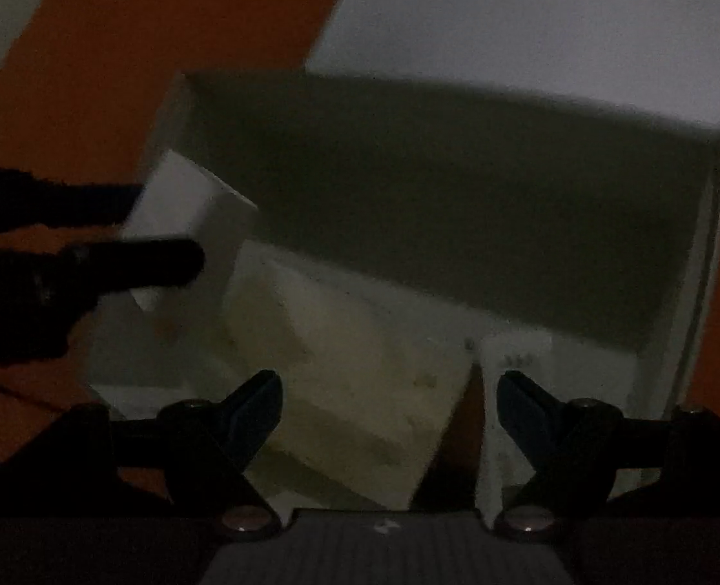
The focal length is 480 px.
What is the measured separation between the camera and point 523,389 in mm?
121

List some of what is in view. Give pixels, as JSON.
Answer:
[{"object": "box", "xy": [708, 283]}, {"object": "cream-coloured block", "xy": [340, 367]}]

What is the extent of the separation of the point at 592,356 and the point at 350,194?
19.4 centimetres

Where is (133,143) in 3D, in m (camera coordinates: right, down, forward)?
(-0.257, -0.163, 0.473)

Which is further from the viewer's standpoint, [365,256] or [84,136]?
[84,136]

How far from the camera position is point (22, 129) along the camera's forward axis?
2.069 feet

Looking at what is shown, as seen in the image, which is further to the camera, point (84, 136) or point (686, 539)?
point (84, 136)

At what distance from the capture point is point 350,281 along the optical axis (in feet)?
1.06

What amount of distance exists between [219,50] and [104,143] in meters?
0.18

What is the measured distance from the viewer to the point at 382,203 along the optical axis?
0.32 m

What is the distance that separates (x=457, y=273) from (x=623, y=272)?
103mm

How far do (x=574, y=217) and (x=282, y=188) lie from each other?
0.694 feet

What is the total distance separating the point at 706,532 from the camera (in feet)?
0.14

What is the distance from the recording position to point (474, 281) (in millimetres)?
287

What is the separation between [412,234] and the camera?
12.15 inches

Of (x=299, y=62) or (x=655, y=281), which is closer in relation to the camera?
(x=655, y=281)

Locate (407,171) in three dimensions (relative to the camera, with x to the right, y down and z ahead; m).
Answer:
(0.032, -0.082, 0.315)

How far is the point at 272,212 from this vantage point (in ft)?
1.17
